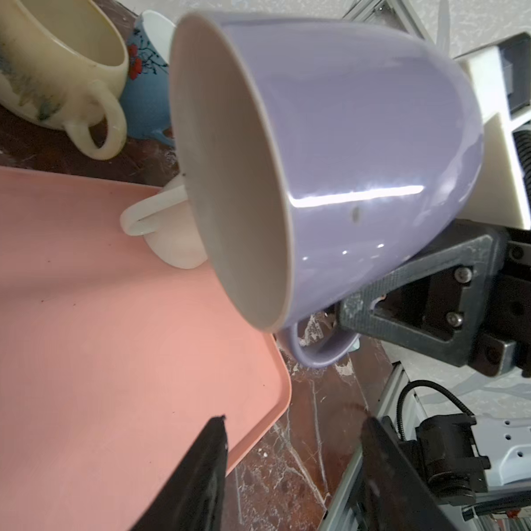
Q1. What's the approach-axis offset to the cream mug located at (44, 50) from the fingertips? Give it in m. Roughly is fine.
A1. About 0.19 m

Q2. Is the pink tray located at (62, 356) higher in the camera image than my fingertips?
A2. Yes

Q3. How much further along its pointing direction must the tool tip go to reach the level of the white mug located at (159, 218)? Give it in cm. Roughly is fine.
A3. About 21 cm

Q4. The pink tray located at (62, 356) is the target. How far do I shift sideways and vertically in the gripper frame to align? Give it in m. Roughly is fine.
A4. 0.16 m left, 0.06 m down

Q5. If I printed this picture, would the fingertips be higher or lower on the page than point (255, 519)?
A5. Higher

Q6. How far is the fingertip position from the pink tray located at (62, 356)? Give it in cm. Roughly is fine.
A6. About 20 cm

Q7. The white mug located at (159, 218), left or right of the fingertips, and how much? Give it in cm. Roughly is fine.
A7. 13 cm left

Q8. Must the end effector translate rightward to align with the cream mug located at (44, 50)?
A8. No

